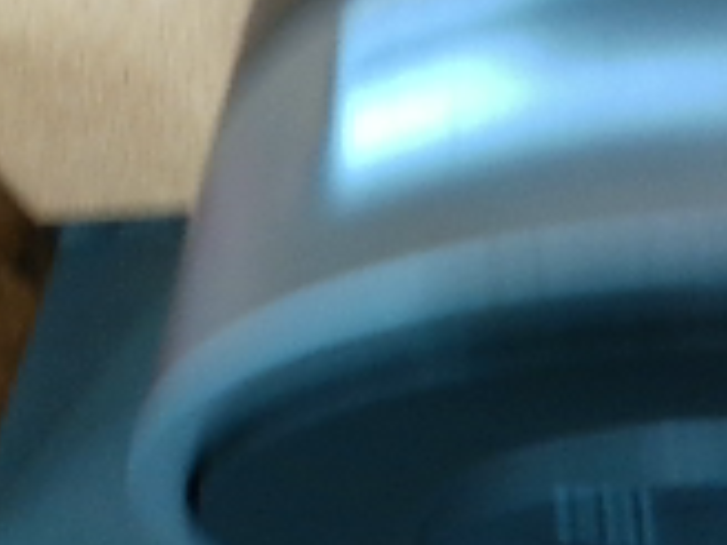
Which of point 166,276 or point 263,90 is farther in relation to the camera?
point 166,276

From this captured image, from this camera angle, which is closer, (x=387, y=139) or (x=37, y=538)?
(x=387, y=139)

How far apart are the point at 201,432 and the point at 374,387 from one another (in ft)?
0.064

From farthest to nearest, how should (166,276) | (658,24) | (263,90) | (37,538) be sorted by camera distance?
(166,276), (37,538), (263,90), (658,24)

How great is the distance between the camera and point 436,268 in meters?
0.086

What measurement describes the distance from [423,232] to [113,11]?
1.502 feet

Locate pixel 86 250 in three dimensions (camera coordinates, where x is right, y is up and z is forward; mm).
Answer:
(-133, 10, 651)

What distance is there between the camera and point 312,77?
103mm

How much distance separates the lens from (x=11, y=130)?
59.9cm

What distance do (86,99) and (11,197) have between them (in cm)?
8.7

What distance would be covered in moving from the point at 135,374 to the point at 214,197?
48.9cm

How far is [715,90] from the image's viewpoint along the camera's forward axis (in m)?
0.080

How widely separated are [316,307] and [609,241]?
0.073 ft

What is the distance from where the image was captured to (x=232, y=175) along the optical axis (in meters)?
0.111

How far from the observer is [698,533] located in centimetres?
10.9

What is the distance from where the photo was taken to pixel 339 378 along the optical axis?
9.6cm

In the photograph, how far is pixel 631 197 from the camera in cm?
8.0

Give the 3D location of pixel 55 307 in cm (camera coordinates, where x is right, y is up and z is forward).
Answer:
(-14.4, -1.7, 63.7)

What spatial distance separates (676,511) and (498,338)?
2.9 centimetres

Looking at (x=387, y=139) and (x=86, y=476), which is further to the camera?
(x=86, y=476)

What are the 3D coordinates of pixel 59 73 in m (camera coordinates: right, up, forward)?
(-0.124, 0.081, 0.561)

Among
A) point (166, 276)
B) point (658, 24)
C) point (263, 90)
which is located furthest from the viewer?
point (166, 276)

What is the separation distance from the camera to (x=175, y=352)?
0.108m
